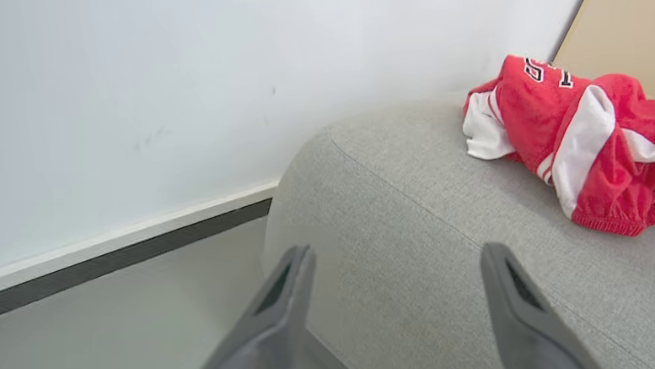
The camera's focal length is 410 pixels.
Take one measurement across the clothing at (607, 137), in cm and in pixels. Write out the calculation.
True size ≈ 14.7 cm
Endpoints: (599, 230), (614, 74)
Apparent size = √((614 − 599)² + (230 − 74)²) = 157 px
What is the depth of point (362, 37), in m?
0.730
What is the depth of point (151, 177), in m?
0.570
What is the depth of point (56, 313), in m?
0.523
